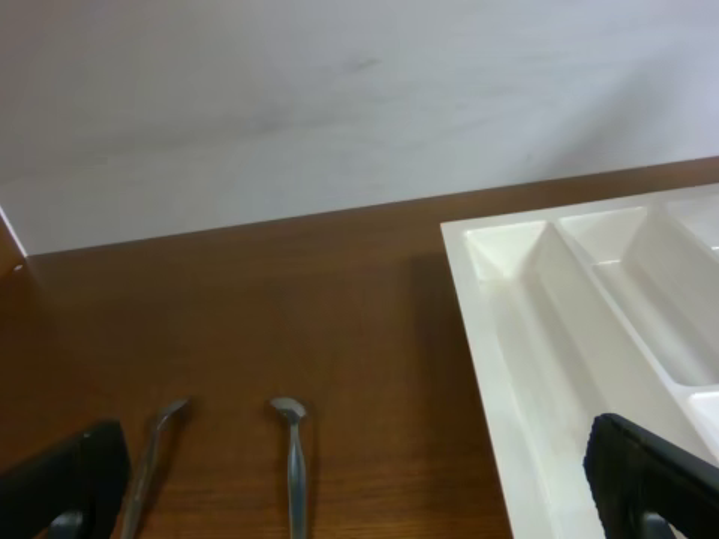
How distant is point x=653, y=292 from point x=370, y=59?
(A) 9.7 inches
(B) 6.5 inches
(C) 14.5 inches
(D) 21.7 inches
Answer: C
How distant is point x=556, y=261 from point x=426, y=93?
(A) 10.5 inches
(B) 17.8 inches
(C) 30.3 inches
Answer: A
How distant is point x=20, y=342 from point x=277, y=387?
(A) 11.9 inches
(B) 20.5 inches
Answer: A
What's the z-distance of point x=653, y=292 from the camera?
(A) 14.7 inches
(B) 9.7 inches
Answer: A
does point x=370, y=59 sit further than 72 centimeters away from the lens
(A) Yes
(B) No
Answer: B
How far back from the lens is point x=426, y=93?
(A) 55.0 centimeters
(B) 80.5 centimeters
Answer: A
